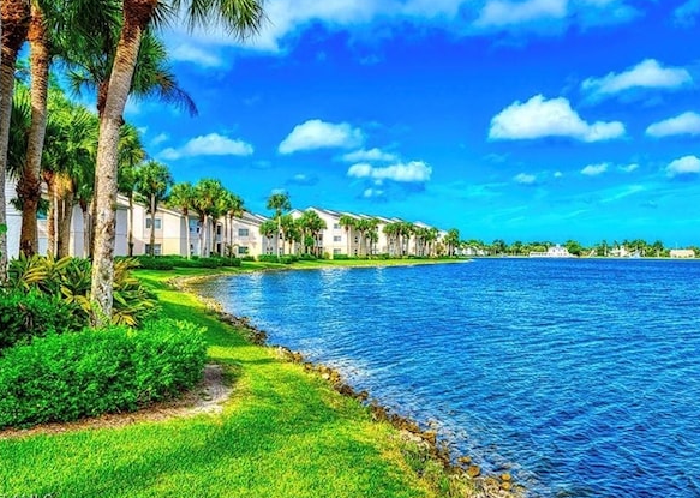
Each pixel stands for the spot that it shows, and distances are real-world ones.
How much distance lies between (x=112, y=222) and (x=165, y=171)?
2076 inches

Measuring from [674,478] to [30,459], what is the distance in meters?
10.1

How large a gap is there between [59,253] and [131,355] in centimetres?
2413

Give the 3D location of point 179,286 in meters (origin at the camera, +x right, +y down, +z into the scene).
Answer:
(-13.30, 2.91, 40.05)

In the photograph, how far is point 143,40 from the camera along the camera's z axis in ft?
43.7

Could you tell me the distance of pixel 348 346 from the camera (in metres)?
19.9

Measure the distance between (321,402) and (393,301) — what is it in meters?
26.2

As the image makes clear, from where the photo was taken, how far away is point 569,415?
12.3m

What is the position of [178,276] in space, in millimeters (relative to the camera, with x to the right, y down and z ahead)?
(-16921, 2727, 50600)

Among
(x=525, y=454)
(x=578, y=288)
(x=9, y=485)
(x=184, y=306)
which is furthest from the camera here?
(x=578, y=288)

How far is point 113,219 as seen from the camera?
34.1 feet

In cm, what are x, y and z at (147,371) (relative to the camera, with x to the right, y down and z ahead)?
(-335, 202, 849)

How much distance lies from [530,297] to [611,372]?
27.8m

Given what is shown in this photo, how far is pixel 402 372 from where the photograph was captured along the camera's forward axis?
15.9 m

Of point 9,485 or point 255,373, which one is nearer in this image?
point 9,485

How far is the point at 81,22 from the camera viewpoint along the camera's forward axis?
1214cm

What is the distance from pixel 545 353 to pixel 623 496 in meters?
11.9

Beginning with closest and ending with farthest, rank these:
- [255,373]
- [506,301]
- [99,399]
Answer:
1. [99,399]
2. [255,373]
3. [506,301]

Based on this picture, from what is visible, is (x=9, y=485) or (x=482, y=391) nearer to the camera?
(x=9, y=485)

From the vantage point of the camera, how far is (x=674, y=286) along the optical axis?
6223 centimetres

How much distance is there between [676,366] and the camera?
59.2 ft

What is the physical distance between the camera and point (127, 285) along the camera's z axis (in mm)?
12531
